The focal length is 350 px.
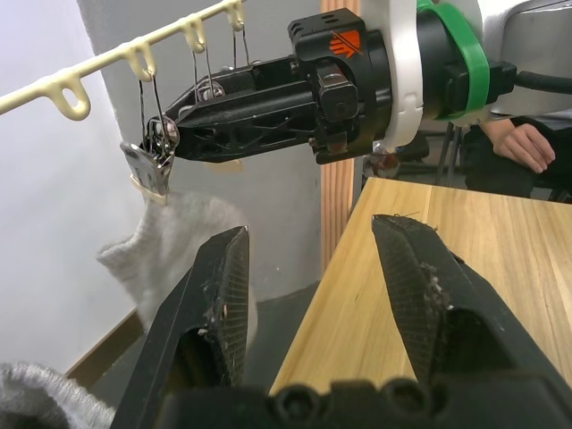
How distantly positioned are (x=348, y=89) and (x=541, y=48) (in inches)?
3.21

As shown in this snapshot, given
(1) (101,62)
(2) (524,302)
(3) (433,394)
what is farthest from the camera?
(2) (524,302)

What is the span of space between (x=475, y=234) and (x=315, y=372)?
0.881 ft

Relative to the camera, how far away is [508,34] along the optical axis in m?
0.142

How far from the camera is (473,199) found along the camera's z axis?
1.603 feet

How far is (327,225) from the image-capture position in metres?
0.505

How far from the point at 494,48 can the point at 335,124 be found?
0.240ft

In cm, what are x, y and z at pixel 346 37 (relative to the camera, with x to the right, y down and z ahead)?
(2.2, -6.7, 13.5)

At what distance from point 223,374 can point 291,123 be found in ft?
0.326

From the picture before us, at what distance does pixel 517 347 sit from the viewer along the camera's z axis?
0.062m

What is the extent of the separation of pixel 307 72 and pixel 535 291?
1.149 feet

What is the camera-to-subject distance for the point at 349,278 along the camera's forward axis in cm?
37.9

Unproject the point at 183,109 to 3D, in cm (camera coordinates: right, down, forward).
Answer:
(-4.3, -4.2, 14.3)

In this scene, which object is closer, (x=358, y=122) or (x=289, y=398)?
(x=289, y=398)

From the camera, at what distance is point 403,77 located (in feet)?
0.444

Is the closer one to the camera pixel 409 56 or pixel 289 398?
pixel 289 398

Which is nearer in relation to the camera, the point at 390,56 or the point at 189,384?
the point at 189,384

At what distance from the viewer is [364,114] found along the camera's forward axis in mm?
144

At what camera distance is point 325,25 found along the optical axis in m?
0.140

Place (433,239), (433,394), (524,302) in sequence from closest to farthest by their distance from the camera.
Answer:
(433,394) < (433,239) < (524,302)

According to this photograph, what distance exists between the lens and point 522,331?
63mm

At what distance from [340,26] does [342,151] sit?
0.049 metres

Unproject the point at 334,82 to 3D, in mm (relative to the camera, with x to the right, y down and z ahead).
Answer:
(17, -47, 127)
